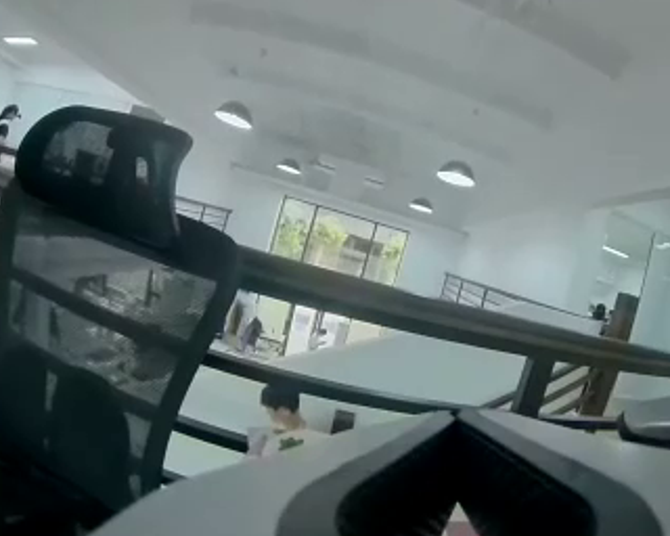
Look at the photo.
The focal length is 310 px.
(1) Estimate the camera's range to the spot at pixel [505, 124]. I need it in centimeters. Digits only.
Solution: 387
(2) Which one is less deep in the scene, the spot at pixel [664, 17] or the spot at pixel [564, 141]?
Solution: spot at pixel [664, 17]
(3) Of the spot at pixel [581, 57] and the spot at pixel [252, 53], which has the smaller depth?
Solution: spot at pixel [581, 57]
